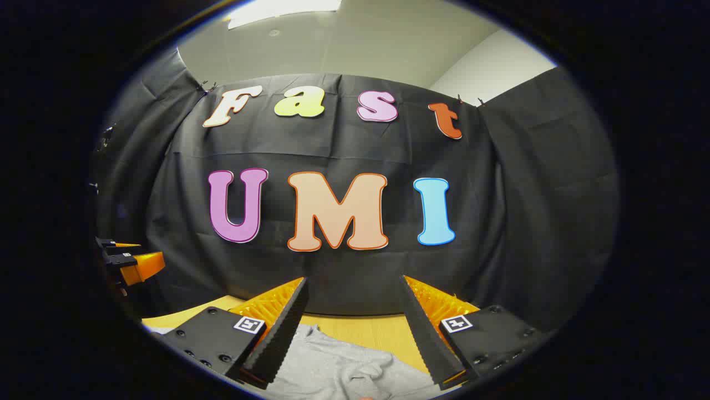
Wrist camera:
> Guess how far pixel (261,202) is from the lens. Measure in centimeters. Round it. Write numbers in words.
sixty centimetres
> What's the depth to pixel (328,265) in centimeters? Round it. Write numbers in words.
sixty-one centimetres
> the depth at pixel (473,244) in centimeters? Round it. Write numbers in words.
sixty-five centimetres
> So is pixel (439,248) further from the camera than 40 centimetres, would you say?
yes
